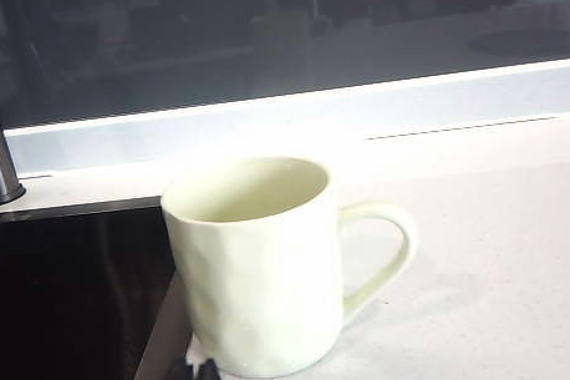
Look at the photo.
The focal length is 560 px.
Q: From the camera, how far is the mug? Tell me briefly.
A: That's 24.8 cm.
Q: Is the mug's width bigger than 7 cm? (yes/no)
A: yes
